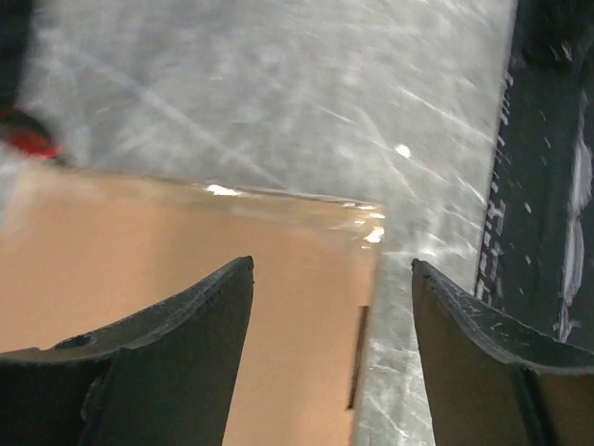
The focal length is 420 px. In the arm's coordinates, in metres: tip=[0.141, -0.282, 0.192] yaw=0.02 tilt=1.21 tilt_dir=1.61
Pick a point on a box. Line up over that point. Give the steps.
Box: at (110, 238)
Where the gripper would land: (349, 303)
Error right in the image ≈ -0.159 m
Error up in the image ≈ 0.041 m
Image right, in the arm's axes = (cos(yaw), sin(yaw)) = (cos(0.02), sin(0.02)) = (1.000, 0.020)
Image up, in the arm's axes = (-sin(yaw), cos(yaw)) = (-0.020, 1.000)
Move = error right × image right + error up × image up = -0.159 × (1.000, 0.020) + 0.041 × (-0.020, 1.000) = (-0.160, 0.038) m
Target = tip + move = (0.141, -0.282) + (-0.160, 0.038) = (-0.019, -0.244) m
Length of the move = √((-0.160)² + 0.038²) = 0.164 m
Lined up to begin with (within 0.02 m)? 0.164 ≥ 0.02, so no
